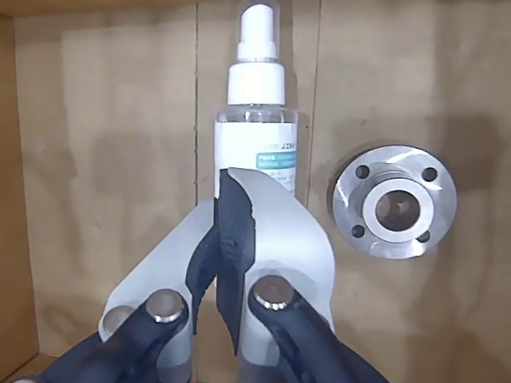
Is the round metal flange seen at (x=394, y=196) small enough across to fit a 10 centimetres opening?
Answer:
yep
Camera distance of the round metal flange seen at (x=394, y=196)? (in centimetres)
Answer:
about 18.1 centimetres
